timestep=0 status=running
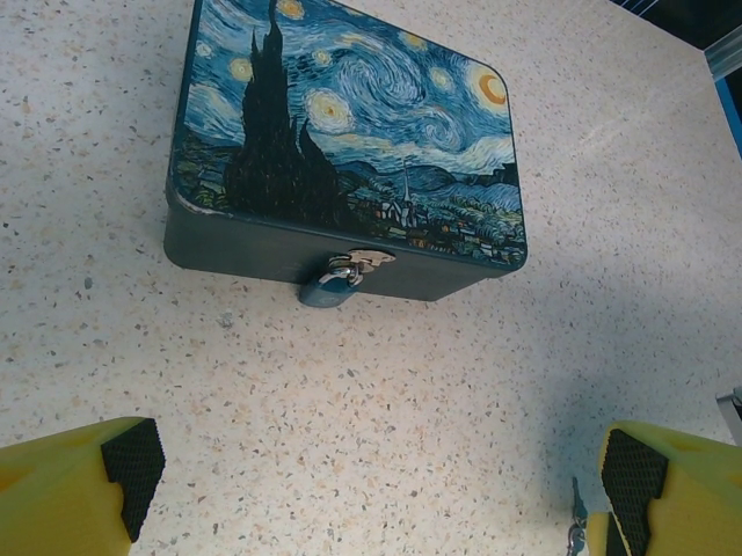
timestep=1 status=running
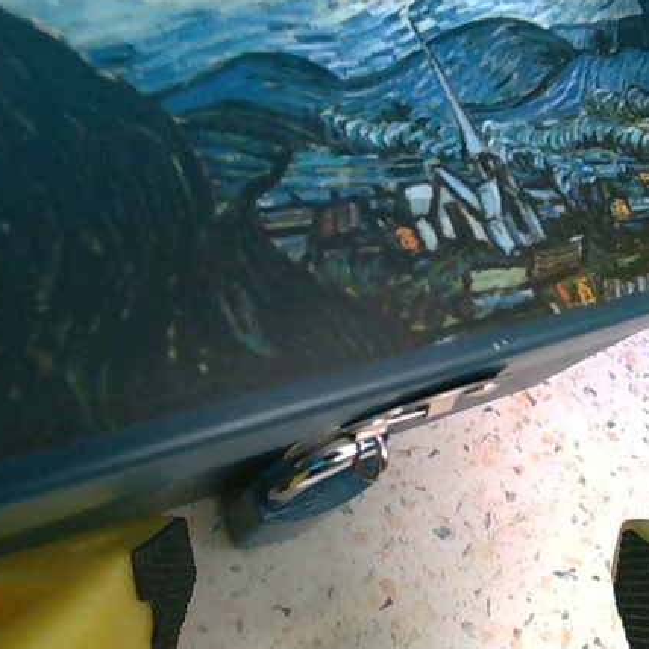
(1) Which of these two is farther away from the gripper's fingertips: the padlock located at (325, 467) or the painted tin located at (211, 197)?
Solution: the painted tin
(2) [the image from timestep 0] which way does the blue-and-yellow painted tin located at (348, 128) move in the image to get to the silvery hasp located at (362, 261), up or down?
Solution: down
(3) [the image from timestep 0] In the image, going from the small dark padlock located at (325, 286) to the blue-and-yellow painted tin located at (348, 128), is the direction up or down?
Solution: up
